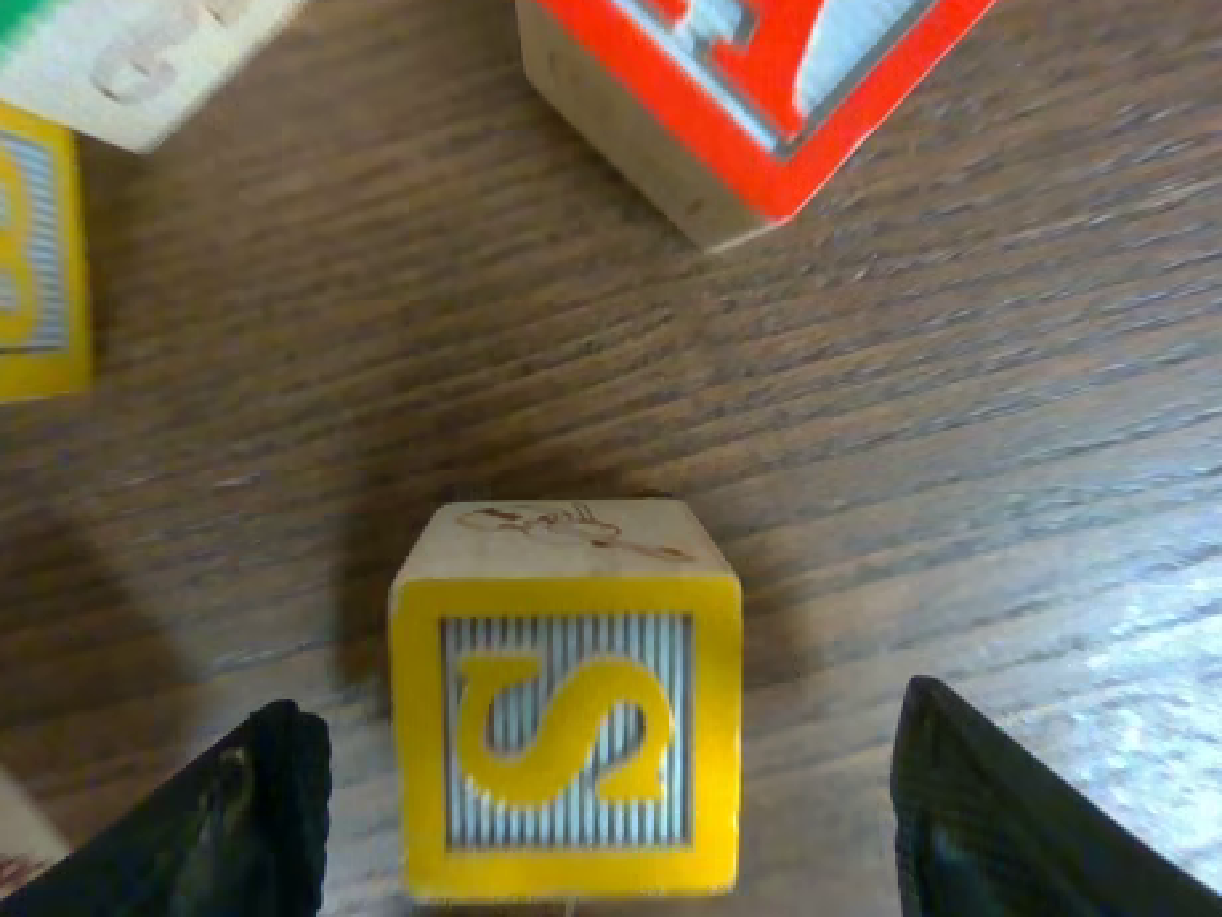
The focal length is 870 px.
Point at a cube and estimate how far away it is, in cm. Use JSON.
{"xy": [564, 599], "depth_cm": 7.4}
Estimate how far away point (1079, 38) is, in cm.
9.9
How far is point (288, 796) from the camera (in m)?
0.086
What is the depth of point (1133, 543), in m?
0.107
